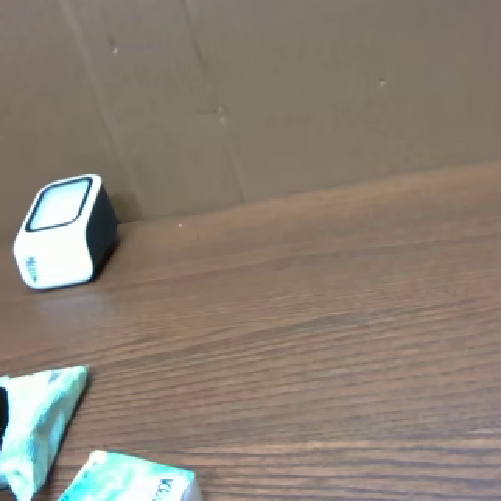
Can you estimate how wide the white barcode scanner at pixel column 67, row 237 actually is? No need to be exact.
5 in

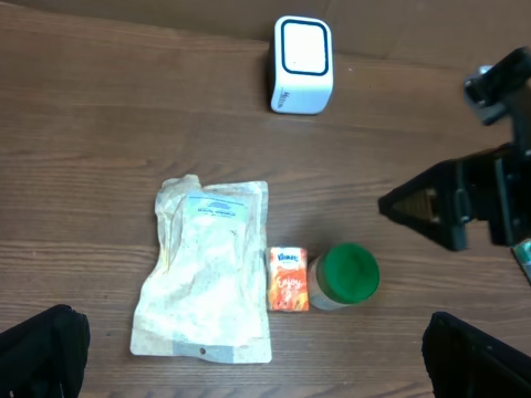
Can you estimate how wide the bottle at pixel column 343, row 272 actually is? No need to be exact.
3 in

